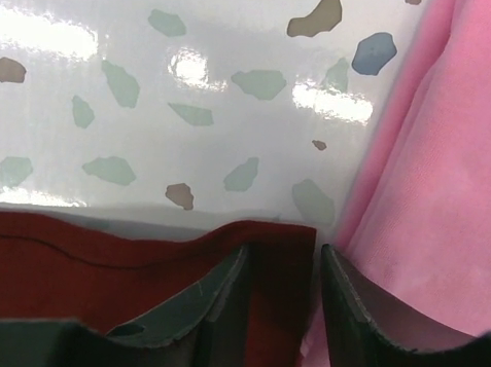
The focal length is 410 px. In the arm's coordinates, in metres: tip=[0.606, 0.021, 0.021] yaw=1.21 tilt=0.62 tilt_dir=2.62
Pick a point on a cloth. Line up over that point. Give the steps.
Cloth: at (23, 265)
Going straight down, the gripper lands at: (284, 253)
Error right in the picture ≈ -0.093 m
Error up in the picture ≈ -0.001 m
Picture right, in the arm's axes = (cos(yaw), sin(yaw)) = (cos(1.21), sin(1.21)) = (0.353, 0.936)
Picture up, in the arm's axes = (-sin(yaw), cos(yaw)) = (-0.936, 0.353)
Move = error right × picture right + error up × picture up = -0.093 × (0.353, 0.936) + (-0.001) × (-0.936, 0.353) = (-0.032, -0.087) m
New position = tip + move = (0.606, 0.021) + (-0.032, -0.087) = (0.574, -0.066) m
Length of the move = √((-0.032)² + (-0.087)²) = 0.093 m
Lined up before moving (within 0.02 m)? 0.093 ≥ 0.02, so no
